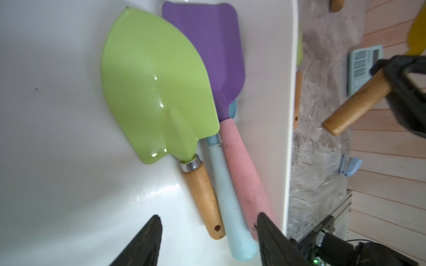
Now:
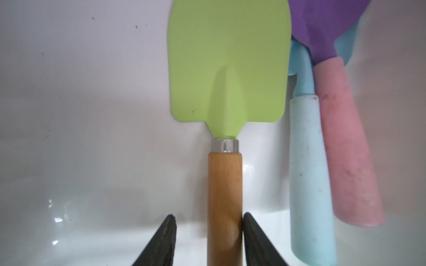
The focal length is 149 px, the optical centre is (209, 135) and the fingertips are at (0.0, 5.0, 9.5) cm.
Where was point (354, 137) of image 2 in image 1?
[246, 174]
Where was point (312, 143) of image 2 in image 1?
[224, 179]
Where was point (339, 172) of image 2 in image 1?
[244, 201]
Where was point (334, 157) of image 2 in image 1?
[239, 190]
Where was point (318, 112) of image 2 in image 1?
[223, 156]
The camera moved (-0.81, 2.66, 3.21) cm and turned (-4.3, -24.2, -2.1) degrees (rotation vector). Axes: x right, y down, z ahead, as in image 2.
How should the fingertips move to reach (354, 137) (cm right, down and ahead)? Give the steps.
Match in image 1: (246, 174)
Lens distortion: small
Without the rotation = (246, 174) rotated by (4.3, 24.2, 2.1) degrees = (323, 172)
Shift in y = 172 − 137 = 35 px
Pixels from centre = 172 − 135 = 37 px
Depth = (focal length × move down − pixels from centre × move ahead) / shift = (149 × 2.66 − 37 × 3.21) / 35 = (396.34 − 118.77) / 35 = 277.57 / 35 = 7.9 cm
Right of the camera = (x − centre x) × depth / focal length = (354 − 209) × 7.9 / 149 = 7.7 cm
Down from the camera = (y − centre y) × depth / focal length = (137 − 135) × 7.9 / 149 = 0.1 cm
Offset = (right, down, depth) − fingertips = (7.7, 0.1, 7.9) − (0.0, 5.0, 9.5) = (7.7, -4.9, -1.6) cm
Would closing now pinch that exact spot? no
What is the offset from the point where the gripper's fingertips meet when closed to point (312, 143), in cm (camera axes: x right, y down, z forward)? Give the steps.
Match in image 1: (224, 179)
Lens distortion: small
Without the rotation = (224, 179) rotated by (4.3, 24.2, 2.1) degrees = (292, 174)
Shift in y = 174 − 143 = 31 px
Pixels from centre = 174 − 135 = 39 px
Depth = (focal length × move down − pixels from centre × move ahead) / shift = (149 × 2.66 − 39 × 3.21) / 31 = (396.34 − 125.19) / 31 = 271.15 / 31 = 8.7 cm
Right of the camera = (x − centre x) × depth / focal length = (312 − 209) × 8.7 / 149 = 6.0 cm
Down from the camera = (y − centre y) × depth / focal length = (143 − 135) × 8.7 / 149 = 0.5 cm
Offset = (right, down, depth) − fingertips = (6.0, 0.5, 8.7) − (0.0, 5.0, 9.5) = (6.0, -4.5, -0.8) cm
Would closing now pinch that exact spot? no
